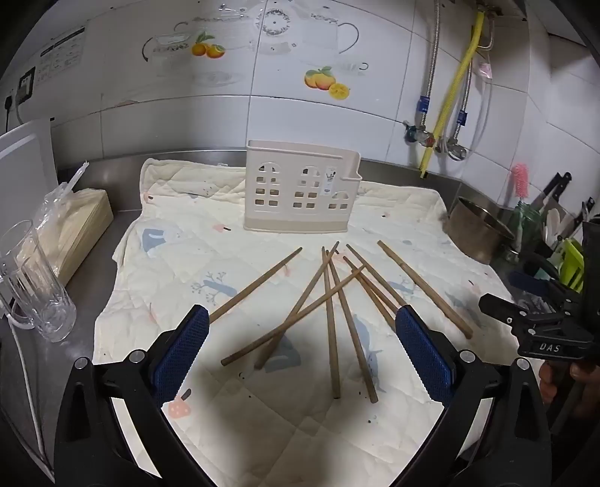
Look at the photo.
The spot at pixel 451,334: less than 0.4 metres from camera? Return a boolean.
True

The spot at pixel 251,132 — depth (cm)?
Approximately 41.1 centimetres

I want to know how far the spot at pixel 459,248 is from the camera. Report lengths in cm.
Approximately 44.5 centimetres

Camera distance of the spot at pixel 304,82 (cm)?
Approximately 37.2 centimetres

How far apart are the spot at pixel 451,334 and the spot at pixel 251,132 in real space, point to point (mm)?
Approximately 486 millimetres

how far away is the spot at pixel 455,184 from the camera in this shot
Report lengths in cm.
Approximately 58.3 centimetres

